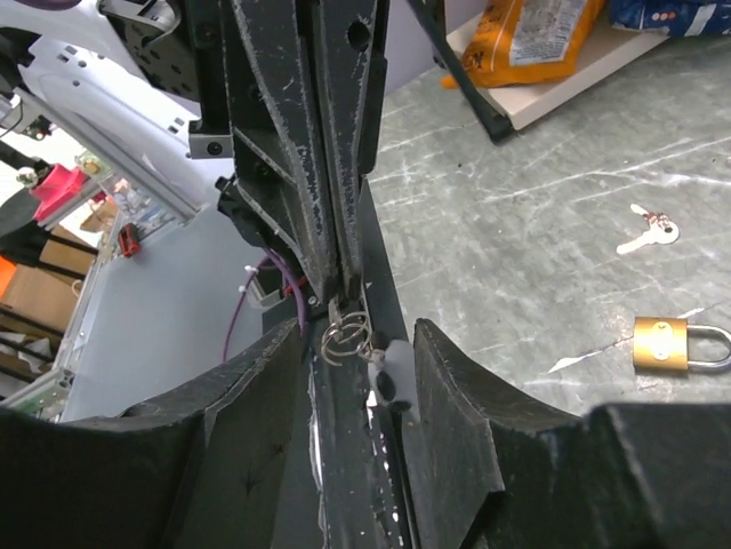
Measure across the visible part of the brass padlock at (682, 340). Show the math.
Real size ~ 3.5 cm
Edges: (681, 371), (683, 319)
Size in pixels = sqrt((683 - 681)**2 + (371 - 319)**2) = 52 px
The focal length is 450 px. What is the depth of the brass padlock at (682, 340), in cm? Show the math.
Depth = focal length * real size / size in pixels = 450 * 3.5 / 52 = 30.3 cm
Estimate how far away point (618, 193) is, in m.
0.390
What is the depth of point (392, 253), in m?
0.494
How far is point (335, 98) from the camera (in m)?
0.136
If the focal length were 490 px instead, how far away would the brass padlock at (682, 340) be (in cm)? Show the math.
Depth = focal length * real size / size in pixels = 490 * 3.5 / 52 = 33.0 cm
